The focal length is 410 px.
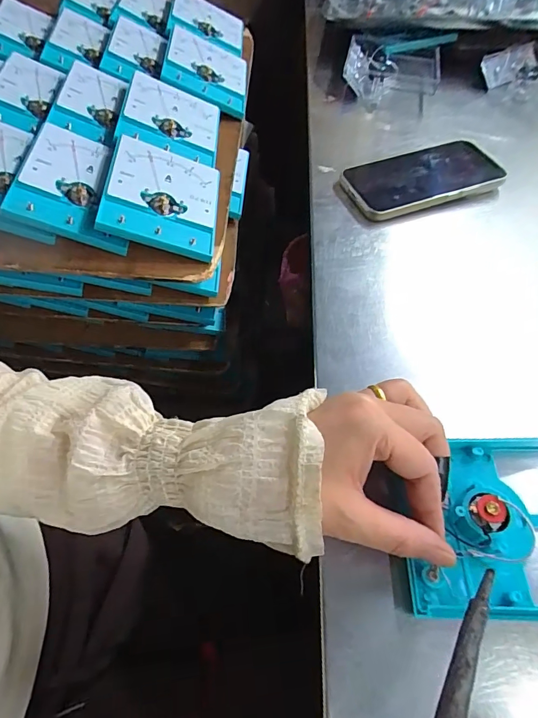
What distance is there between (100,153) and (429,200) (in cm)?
31.3

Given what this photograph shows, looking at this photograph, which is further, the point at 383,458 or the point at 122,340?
the point at 122,340

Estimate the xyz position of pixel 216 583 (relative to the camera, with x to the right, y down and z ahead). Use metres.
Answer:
(-0.051, 0.219, 0.402)

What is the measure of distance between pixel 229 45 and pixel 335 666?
666mm

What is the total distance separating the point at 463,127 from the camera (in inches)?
20.71

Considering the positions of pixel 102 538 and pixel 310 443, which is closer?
pixel 310 443

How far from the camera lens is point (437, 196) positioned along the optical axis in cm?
39.0

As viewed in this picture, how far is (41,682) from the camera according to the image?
0.320 m

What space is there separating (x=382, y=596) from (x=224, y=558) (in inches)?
9.02

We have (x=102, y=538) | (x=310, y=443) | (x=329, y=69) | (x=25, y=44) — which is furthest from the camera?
(x=329, y=69)

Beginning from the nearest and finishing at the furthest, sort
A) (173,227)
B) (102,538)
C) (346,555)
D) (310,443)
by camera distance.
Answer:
(310,443) → (346,555) → (173,227) → (102,538)

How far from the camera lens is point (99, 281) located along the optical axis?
0.380 metres

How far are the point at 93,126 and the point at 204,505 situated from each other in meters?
0.385

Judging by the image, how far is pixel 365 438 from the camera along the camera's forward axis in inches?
7.93

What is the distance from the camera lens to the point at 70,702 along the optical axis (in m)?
0.322

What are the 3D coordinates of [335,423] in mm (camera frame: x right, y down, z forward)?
(33, 33, 206)

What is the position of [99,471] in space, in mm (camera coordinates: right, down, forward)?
(-94, 62, 226)

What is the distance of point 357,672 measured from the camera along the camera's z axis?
0.208 m

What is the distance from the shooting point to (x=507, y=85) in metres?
0.523

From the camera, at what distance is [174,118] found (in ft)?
1.389

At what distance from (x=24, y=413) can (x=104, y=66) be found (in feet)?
1.316

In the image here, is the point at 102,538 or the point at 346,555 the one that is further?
the point at 102,538

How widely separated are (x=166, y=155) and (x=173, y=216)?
74 mm
